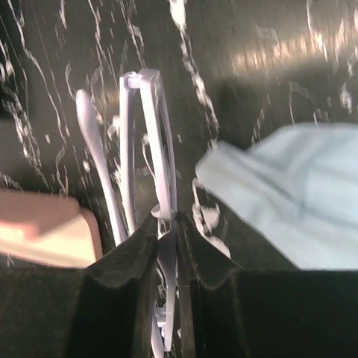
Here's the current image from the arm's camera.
what is distance of the light blue cloth at <304, 193> to the camera

20.7 centimeters

Checking: how far is the spot at pixel <203, 26> from my camera right now?

19.8 centimeters

From where this photo was taken, how far away is the spot at pixel <191, 131>?

22.4 centimeters

For this photo, is the spot at pixel <318, 94> or the spot at pixel <11, 135> closer to the camera?

The spot at pixel <318, 94>

How far is the spot at pixel <191, 141> from me, looking through this camera?

22.7 centimeters

What distance is the spot at pixel <216, 51> from the camera at?

20.0 centimeters

Is the spot at pixel <24, 177> nearer than 14 centimeters to the camera or not? (yes/no)

No

